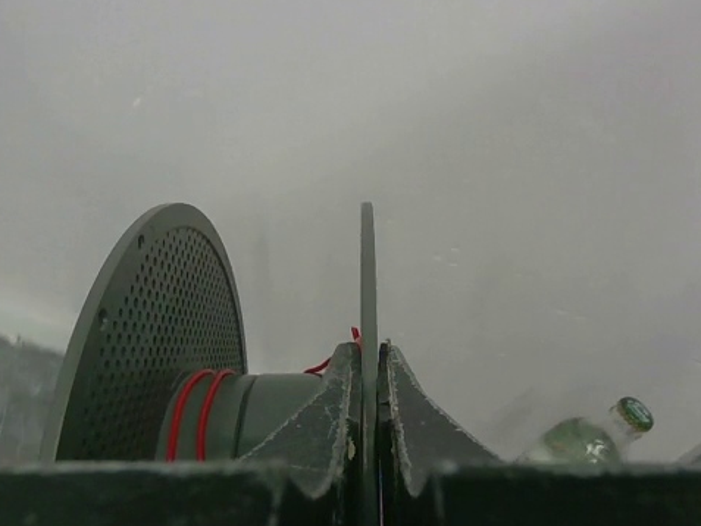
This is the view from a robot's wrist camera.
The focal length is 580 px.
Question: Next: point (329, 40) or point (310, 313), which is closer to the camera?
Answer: Point (329, 40)

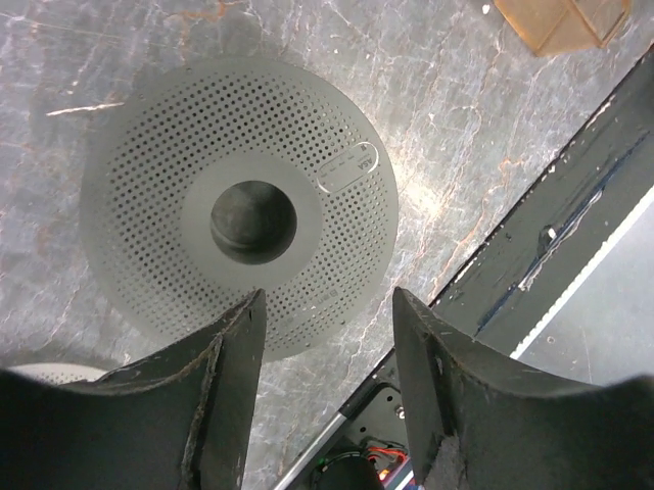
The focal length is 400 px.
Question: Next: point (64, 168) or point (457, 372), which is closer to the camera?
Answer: Point (457, 372)

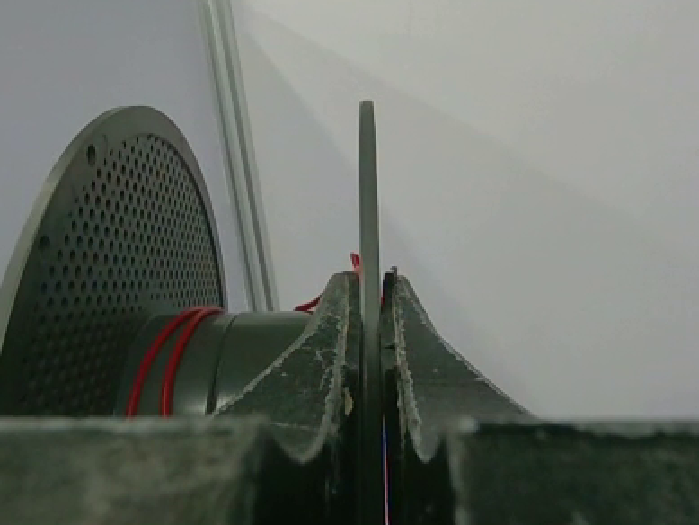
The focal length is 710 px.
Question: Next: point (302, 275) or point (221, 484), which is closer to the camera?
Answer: Point (221, 484)

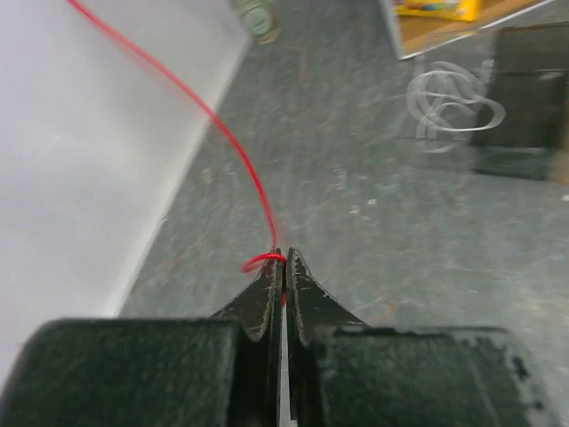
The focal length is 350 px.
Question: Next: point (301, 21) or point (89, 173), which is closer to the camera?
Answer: Point (89, 173)

